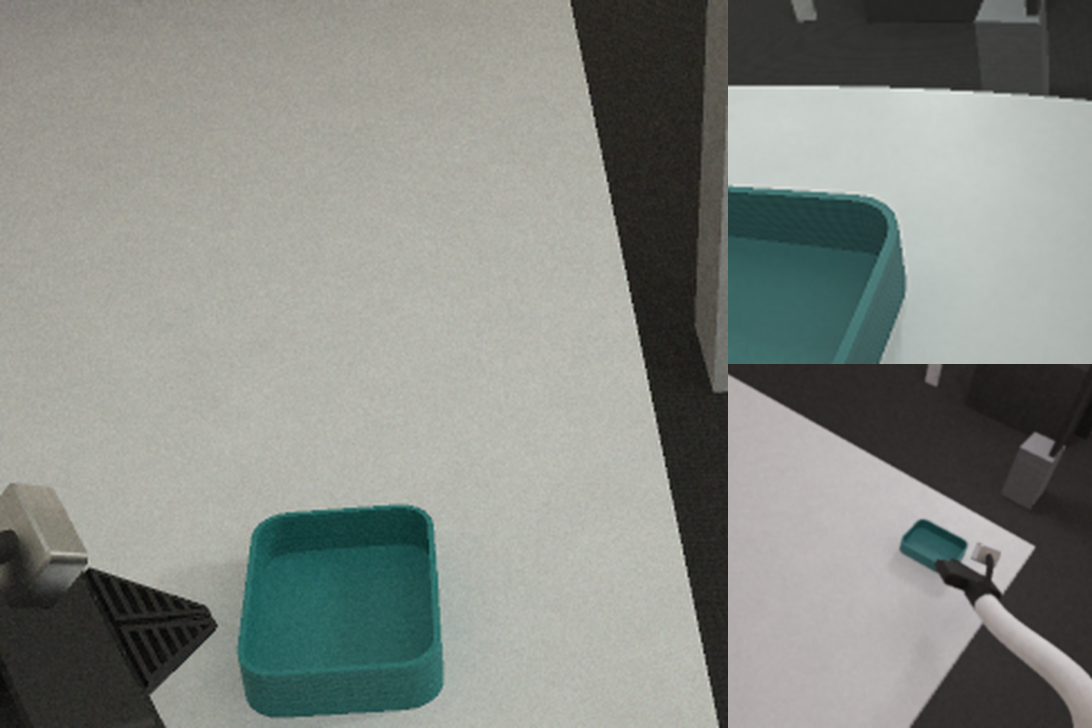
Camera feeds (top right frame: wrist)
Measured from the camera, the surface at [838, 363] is 7 inches away.
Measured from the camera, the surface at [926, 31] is 101 inches away.
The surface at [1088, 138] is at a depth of 12 inches.
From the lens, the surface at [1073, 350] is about 8 inches away.
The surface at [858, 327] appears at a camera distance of 7 inches.
